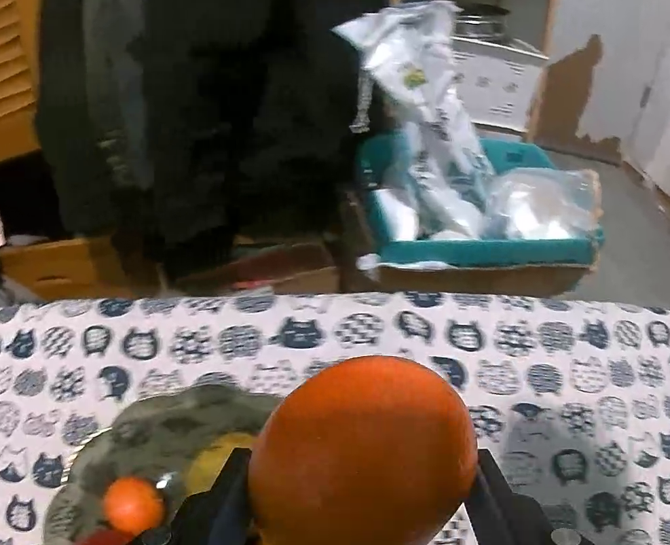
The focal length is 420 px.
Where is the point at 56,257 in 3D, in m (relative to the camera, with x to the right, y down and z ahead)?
(-0.572, -0.056, 0.724)

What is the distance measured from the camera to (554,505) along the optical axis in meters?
0.260

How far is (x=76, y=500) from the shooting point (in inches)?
9.52

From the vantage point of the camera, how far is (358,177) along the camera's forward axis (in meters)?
0.615

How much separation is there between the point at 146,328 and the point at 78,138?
32.9 cm

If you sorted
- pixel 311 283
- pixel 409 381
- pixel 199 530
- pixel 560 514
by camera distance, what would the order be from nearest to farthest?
pixel 199 530 → pixel 409 381 → pixel 560 514 → pixel 311 283

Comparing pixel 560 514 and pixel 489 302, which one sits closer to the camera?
pixel 560 514

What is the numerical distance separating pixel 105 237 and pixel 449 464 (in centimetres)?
77.7

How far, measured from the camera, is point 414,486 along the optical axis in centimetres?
8.3

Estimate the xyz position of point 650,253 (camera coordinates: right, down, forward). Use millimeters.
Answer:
(1078, -117, 1143)

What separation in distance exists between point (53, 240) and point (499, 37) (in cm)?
98.8

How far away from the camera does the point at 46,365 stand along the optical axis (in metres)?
0.343

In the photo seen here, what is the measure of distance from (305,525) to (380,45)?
0.493 m

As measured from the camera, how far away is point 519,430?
1.005ft

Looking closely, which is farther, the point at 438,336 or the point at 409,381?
the point at 438,336

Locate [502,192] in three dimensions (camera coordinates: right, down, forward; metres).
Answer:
(0.236, -0.121, 0.559)

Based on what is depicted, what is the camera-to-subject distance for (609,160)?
1.616 metres

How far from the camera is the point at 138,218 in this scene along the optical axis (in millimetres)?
605

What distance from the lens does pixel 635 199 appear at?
1405 millimetres

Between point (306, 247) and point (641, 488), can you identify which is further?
point (306, 247)

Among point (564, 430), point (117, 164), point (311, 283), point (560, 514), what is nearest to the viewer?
point (560, 514)

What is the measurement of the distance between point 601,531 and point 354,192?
0.537 m

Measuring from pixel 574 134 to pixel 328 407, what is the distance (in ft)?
6.317
